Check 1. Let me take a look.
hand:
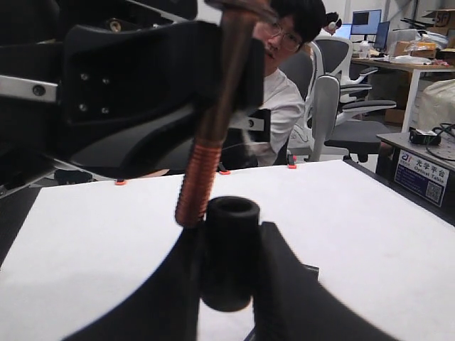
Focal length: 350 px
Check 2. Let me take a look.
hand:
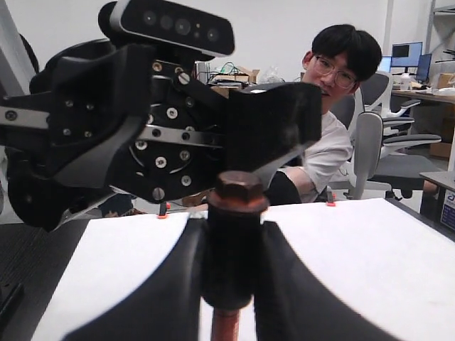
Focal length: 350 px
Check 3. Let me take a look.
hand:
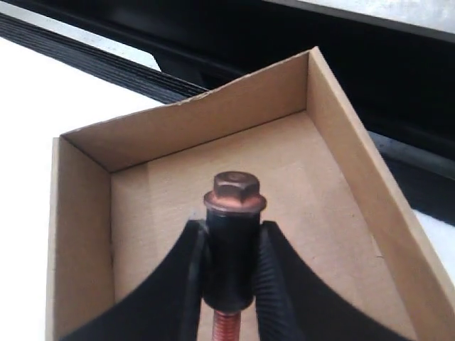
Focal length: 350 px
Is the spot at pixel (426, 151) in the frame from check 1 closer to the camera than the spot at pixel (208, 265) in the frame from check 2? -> no
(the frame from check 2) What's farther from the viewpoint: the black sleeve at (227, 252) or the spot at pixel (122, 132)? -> the spot at pixel (122, 132)
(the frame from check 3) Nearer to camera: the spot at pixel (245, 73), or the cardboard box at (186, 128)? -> the cardboard box at (186, 128)
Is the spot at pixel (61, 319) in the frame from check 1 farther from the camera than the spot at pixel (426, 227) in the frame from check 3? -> yes
